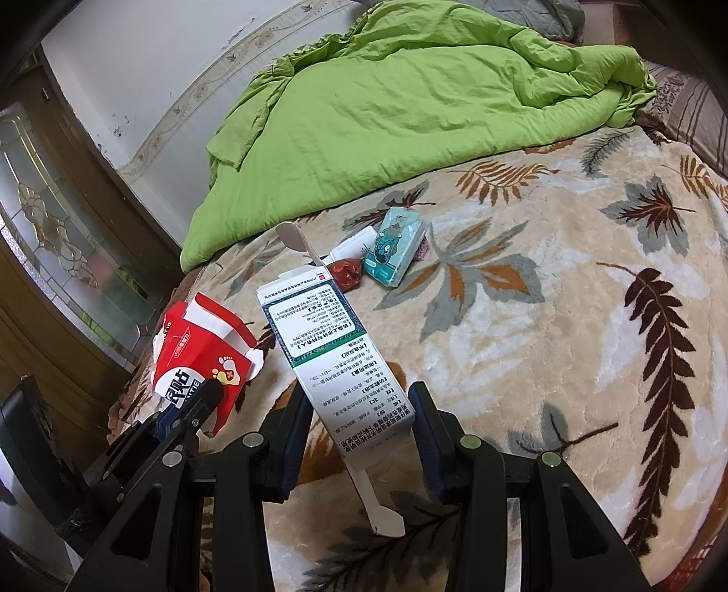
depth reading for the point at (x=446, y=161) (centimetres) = 40.2
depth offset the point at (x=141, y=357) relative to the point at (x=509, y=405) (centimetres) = 38.9
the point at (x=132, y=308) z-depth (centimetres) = 81.4
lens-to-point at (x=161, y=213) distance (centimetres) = 95.3
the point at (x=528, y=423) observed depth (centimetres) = 13.3
